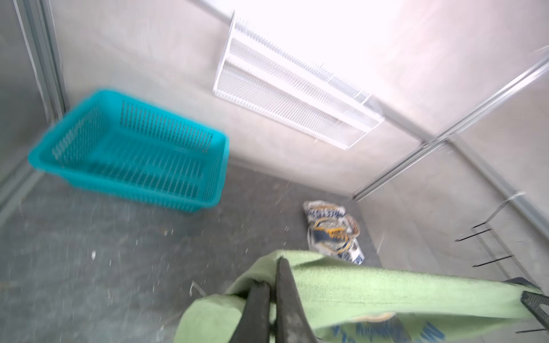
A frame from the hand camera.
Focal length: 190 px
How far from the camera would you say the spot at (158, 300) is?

Close to 396 millimetres.

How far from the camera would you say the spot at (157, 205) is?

Close to 502 millimetres.

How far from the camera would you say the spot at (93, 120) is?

Close to 479 millimetres.

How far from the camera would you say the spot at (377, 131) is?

Close to 711 millimetres.

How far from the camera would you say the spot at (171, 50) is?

Close to 466 millimetres.

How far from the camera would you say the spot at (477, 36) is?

Close to 499 millimetres.

